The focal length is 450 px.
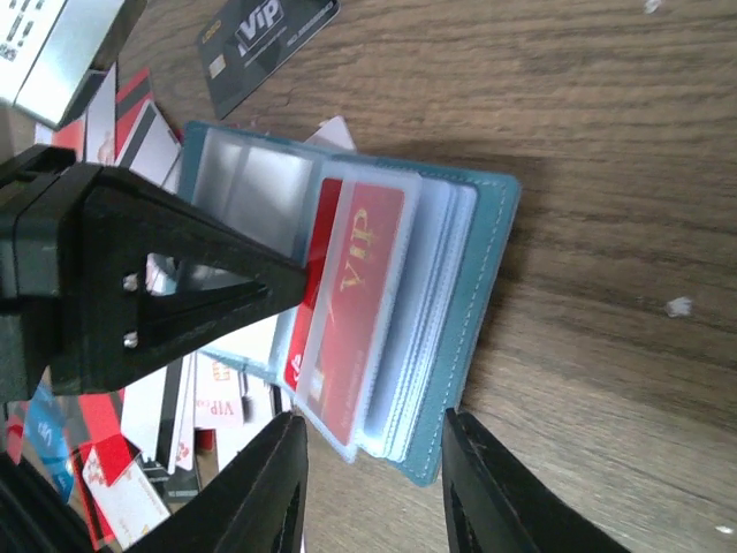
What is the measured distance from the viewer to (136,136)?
266 mm

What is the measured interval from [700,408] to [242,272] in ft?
0.473

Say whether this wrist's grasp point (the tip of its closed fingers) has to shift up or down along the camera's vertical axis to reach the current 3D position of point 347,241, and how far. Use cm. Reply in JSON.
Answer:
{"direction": "up", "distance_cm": 4.7}

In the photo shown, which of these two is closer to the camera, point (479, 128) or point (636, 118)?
point (636, 118)

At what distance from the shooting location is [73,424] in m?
0.310

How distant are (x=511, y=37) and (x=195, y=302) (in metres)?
0.147

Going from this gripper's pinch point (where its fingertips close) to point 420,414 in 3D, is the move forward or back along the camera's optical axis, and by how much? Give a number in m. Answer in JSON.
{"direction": "forward", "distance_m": 0.057}

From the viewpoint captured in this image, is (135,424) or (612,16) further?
(135,424)

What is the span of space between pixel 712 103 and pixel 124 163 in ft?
0.934

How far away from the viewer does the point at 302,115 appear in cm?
19.8

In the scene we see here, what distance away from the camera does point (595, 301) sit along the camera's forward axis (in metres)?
0.133

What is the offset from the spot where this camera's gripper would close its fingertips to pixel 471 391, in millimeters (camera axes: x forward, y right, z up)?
(58, 34, -5)

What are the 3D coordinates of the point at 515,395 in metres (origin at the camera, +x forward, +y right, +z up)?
(0.145, 0.048, -0.039)

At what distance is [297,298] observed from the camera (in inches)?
6.97

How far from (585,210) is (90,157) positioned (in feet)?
1.012

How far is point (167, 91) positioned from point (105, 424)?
8.19 inches

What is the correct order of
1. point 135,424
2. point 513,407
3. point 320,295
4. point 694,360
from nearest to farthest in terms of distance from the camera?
point 694,360
point 513,407
point 320,295
point 135,424

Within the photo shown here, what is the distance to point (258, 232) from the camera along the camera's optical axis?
0.615ft

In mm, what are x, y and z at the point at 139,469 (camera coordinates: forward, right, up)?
(263, -134, -114)

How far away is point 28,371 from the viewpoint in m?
0.115

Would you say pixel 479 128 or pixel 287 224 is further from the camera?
pixel 287 224

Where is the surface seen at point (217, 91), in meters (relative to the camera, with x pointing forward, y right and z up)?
(0.230, -0.077, 0.095)

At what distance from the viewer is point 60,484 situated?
32.2cm

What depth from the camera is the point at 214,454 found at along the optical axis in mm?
228

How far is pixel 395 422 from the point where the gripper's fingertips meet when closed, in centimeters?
6.1

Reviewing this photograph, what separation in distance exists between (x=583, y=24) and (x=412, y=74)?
5.8 centimetres

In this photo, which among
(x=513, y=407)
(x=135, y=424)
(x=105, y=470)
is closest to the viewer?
(x=513, y=407)
